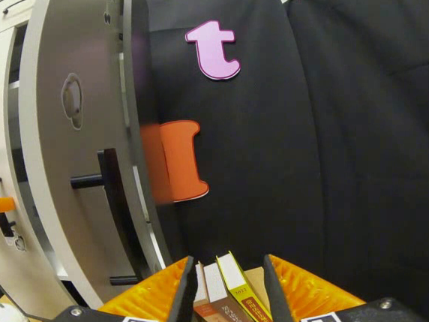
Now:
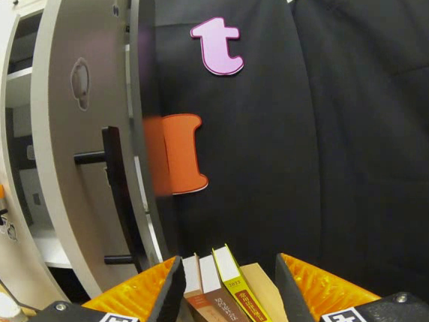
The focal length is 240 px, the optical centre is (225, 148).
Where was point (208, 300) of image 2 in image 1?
[215, 308]
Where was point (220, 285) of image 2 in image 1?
[226, 293]
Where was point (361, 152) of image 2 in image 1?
[361, 153]
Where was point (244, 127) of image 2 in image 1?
[243, 132]
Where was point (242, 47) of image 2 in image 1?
[238, 50]
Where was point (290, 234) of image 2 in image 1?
[292, 237]
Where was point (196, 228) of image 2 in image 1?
[199, 235]
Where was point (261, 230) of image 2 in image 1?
[263, 235]
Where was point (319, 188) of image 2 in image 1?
[320, 190]
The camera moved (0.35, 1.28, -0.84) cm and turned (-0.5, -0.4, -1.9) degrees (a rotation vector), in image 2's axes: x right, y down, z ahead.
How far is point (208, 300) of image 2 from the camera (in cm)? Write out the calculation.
Same point in image 1: (215, 308)
Lens distortion: too large to triangulate
Estimated depth ≈ 39.5 cm
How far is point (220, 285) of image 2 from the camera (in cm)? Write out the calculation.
Same point in image 1: (226, 293)
Lens distortion: too large to triangulate
Estimated depth ≈ 40.2 cm
